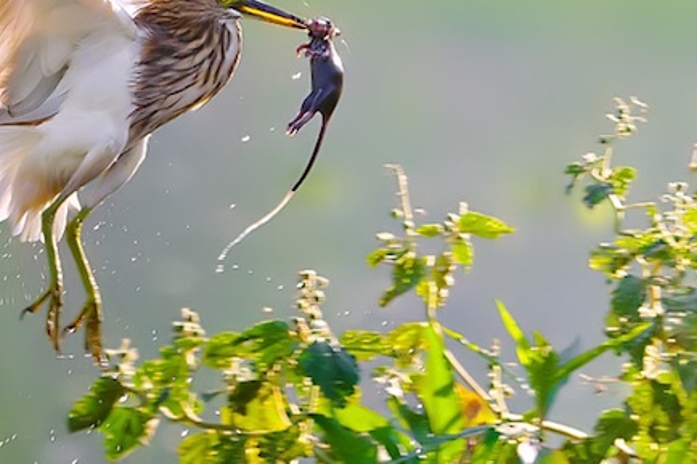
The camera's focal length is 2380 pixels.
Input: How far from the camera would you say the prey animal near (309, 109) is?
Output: roughly 195.5 cm
